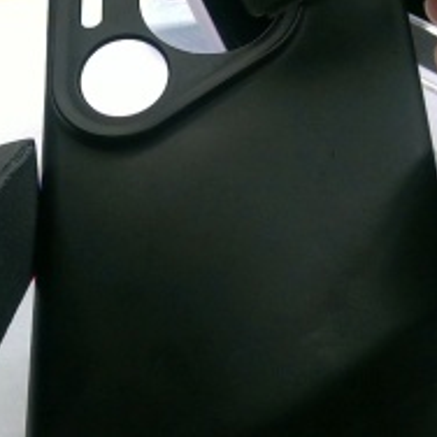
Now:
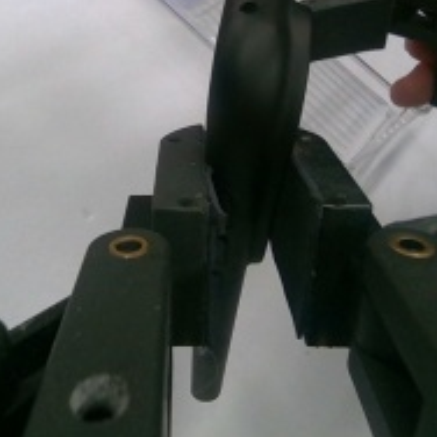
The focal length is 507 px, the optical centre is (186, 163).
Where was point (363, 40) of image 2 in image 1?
moved
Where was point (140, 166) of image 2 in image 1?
hidden
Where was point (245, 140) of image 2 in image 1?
moved
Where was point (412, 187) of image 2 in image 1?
out of view
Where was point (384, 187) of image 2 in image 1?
out of view
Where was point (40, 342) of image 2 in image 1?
on the gripper
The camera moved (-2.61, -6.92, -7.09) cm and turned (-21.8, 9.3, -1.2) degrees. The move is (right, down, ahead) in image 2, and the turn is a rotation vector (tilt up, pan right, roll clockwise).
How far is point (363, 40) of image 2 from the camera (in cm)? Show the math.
In image 1: it moved, so can't triangulate
Depth ≈ 19.5 cm
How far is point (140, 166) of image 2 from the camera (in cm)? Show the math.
In image 1: hidden, so can't triangulate
Depth ≈ 29.6 cm
